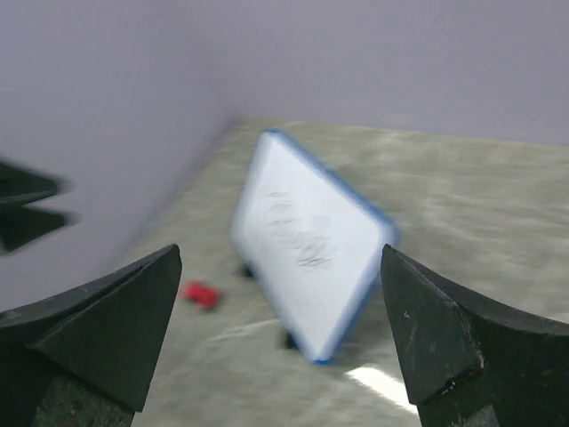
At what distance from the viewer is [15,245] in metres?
0.375

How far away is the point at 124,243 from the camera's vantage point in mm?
786

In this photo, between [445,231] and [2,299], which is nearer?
[445,231]

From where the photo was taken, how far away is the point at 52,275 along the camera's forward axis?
690 mm

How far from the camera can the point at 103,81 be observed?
0.686m

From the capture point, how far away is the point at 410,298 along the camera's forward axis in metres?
0.112

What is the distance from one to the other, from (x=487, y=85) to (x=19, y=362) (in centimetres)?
58.7

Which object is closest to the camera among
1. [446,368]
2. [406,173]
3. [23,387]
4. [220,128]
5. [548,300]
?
[23,387]

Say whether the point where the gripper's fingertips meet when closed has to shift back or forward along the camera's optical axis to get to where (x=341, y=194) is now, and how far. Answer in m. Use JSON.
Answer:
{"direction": "forward", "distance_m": 0.258}

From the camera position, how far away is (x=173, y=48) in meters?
0.782

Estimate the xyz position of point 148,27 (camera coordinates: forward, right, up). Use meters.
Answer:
(0.730, -0.301, 0.389)

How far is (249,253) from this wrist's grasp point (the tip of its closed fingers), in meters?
0.436

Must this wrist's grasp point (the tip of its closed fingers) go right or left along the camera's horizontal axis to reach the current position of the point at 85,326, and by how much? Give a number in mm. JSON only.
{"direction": "left", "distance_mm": 44}

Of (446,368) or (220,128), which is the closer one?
(446,368)

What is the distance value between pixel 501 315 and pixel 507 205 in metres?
0.482

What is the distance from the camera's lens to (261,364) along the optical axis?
486mm

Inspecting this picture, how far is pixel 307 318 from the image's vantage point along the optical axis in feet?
1.465

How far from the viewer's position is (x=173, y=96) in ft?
2.642

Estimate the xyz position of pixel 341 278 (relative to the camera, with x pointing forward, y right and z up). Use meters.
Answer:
(0.398, 0.057, -0.076)

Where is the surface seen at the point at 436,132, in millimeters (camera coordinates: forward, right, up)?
(619, 257, 140)

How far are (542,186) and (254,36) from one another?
0.552 metres

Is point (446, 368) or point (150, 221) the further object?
point (150, 221)

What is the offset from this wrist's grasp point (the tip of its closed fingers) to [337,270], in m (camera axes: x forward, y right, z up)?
(0.255, 0.058, -0.050)

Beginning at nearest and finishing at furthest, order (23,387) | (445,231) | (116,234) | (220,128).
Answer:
(23,387) → (445,231) → (116,234) → (220,128)

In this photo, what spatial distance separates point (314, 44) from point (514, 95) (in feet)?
1.069

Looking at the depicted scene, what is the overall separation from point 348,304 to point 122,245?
0.598 meters
